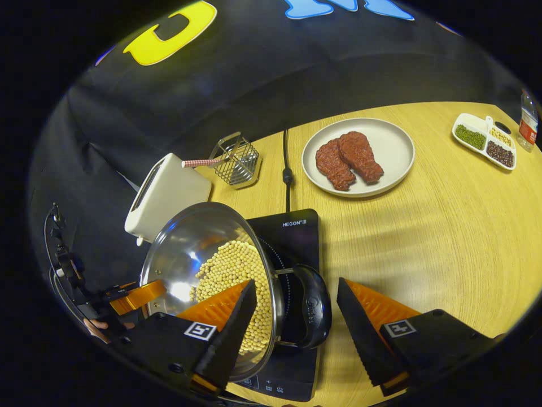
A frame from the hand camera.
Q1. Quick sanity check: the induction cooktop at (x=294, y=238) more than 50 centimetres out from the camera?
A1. nope

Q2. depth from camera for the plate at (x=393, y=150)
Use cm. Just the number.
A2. 26.7

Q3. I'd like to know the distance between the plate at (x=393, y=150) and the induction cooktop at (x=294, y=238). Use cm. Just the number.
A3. 25.8

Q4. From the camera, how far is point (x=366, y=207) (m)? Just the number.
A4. 0.251

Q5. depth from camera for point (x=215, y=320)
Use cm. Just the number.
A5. 8.3

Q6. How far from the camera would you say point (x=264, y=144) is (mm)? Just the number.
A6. 508

